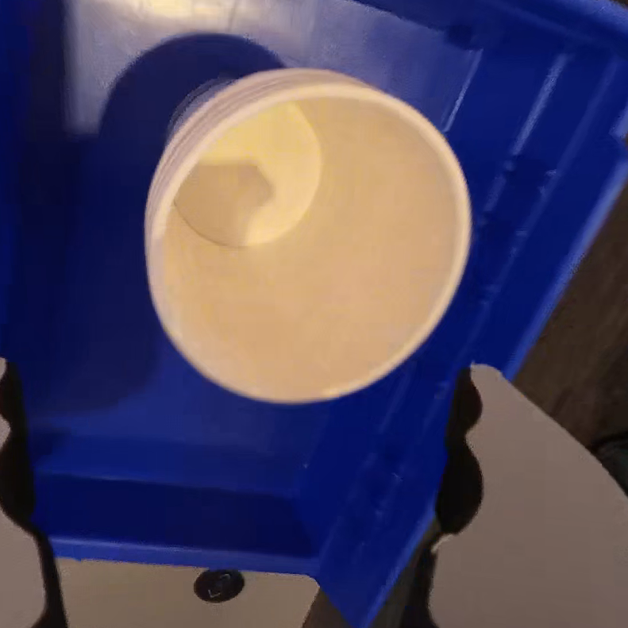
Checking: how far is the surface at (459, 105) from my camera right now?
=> ~12.4 inches.
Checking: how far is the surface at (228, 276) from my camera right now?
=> ~9.6 inches.
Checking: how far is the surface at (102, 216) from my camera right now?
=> ~11.4 inches.
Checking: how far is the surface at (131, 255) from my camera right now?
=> ~11.9 inches.
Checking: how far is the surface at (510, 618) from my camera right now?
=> ~2.8 inches.
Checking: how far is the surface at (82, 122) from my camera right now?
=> ~10.7 inches.
